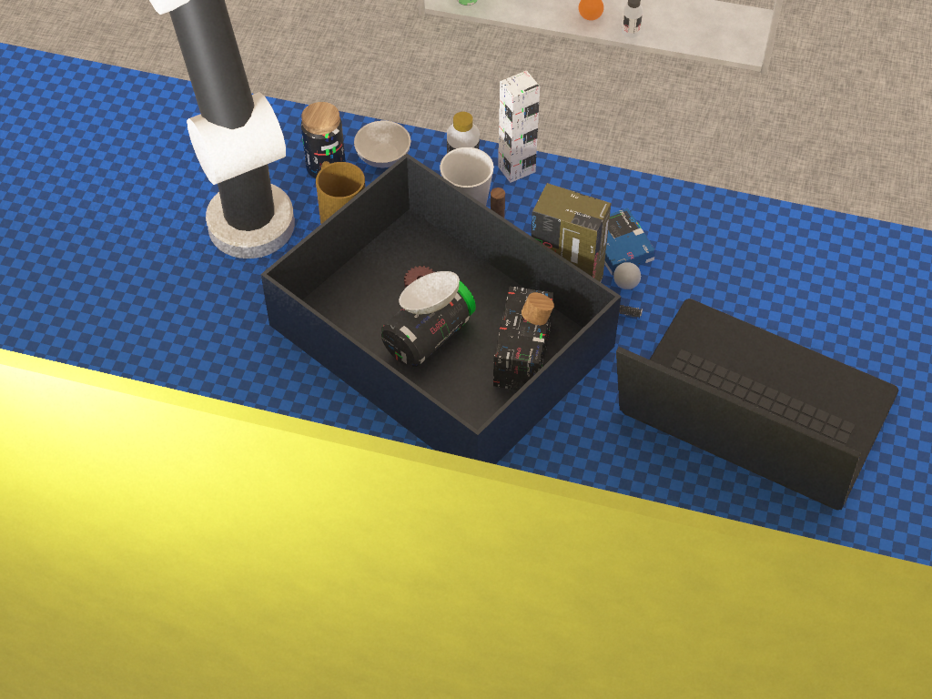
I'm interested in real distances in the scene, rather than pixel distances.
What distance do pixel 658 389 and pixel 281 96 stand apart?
6.424 ft

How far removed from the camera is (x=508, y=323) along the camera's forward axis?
7.327ft

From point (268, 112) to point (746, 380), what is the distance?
76.9 cm

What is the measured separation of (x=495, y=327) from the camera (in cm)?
232.0

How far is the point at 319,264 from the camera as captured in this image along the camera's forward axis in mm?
2328

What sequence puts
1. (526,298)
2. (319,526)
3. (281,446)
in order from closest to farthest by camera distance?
(281,446)
(319,526)
(526,298)

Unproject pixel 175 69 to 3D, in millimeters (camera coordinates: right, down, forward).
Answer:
(-698, -672, 3852)

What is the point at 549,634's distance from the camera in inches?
80.72

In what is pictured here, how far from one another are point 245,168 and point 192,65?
16.6cm

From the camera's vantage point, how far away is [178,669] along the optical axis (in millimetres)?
2504

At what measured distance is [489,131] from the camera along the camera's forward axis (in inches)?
147.04

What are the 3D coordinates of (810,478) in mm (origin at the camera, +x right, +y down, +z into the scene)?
(450, 168, 2093)

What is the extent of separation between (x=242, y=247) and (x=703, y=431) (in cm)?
73.4

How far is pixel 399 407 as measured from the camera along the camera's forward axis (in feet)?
7.194

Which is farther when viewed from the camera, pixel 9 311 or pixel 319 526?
pixel 9 311

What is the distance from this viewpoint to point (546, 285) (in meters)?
2.313

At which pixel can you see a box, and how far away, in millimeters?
[519, 342], 2214 millimeters

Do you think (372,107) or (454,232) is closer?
(454,232)
